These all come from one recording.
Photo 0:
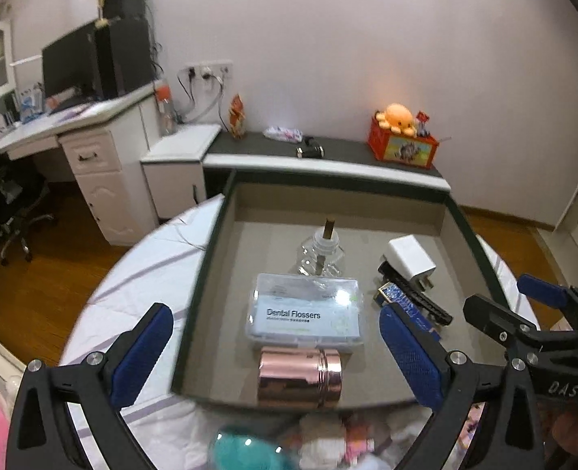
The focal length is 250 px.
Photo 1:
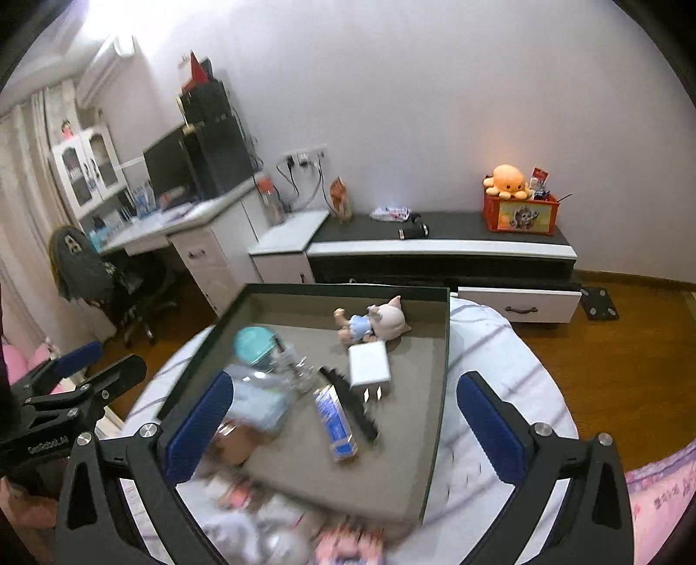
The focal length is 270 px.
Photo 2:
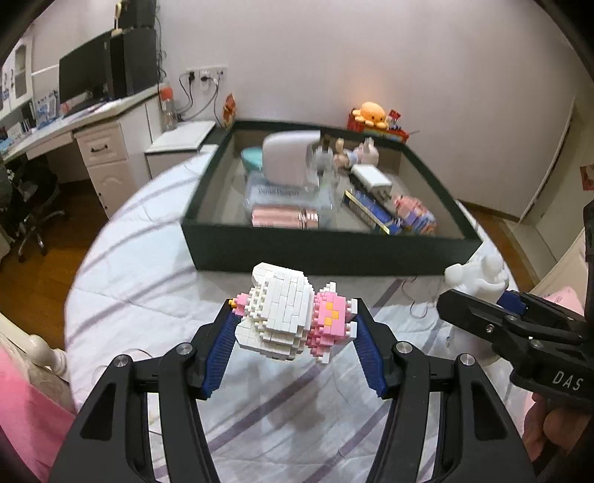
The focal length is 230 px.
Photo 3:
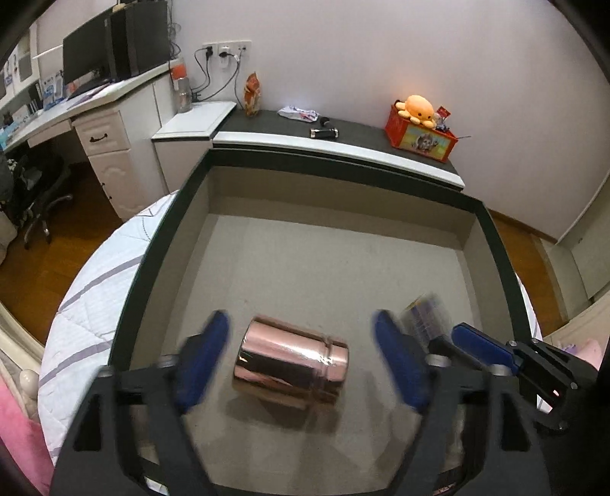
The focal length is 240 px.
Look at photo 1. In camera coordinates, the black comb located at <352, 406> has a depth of 0.239 m.
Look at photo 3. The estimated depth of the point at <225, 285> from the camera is 0.172 m.
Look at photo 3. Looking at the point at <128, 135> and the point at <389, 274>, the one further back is the point at <128, 135>.
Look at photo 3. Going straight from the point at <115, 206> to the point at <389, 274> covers 1.301 m.
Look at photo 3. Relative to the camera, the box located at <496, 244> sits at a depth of 0.165 m.
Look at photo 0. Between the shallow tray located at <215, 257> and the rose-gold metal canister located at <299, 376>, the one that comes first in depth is the rose-gold metal canister.
